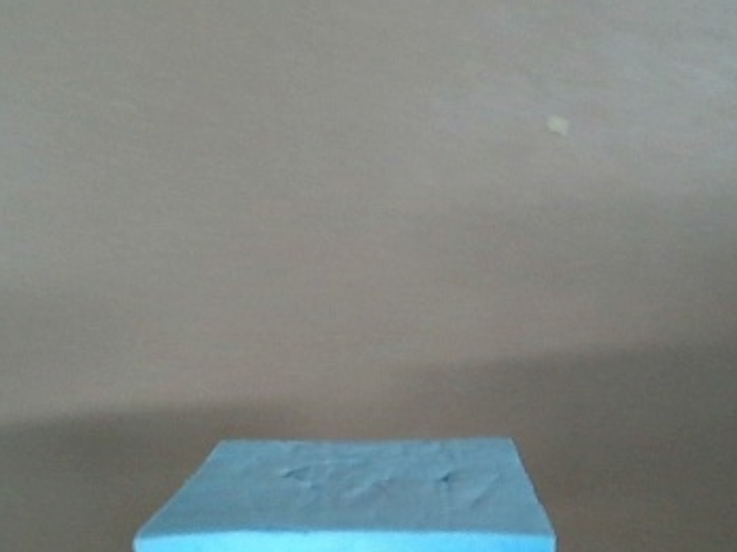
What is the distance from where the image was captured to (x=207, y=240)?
0.28 metres

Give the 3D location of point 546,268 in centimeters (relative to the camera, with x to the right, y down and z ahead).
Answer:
(6.6, -0.2, 30.3)

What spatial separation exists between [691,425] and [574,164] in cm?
11.4

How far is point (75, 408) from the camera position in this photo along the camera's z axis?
0.28m

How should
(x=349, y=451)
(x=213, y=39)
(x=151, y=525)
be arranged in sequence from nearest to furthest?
(x=151, y=525), (x=349, y=451), (x=213, y=39)

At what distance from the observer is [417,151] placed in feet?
0.95

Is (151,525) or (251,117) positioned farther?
(251,117)

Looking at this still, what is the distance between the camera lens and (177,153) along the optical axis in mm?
278

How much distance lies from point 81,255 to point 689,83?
0.728 feet

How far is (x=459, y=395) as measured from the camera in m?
0.30

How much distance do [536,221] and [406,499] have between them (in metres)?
0.19

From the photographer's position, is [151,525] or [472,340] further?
[472,340]

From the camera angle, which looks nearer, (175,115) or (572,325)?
(175,115)

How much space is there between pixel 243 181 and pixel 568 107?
0.384ft

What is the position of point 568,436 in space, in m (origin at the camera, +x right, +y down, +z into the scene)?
(0.077, 0.062, 0.308)

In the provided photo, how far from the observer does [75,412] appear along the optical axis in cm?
28.1

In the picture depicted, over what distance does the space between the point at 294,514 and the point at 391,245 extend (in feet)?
0.57

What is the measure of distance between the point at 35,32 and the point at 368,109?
10.7cm

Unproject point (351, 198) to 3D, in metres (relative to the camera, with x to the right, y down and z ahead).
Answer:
(-0.005, -0.026, 0.285)

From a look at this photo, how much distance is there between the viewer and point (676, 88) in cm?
30.2

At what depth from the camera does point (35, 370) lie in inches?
10.97

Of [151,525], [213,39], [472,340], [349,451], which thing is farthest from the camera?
[472,340]

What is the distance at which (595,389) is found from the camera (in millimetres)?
309
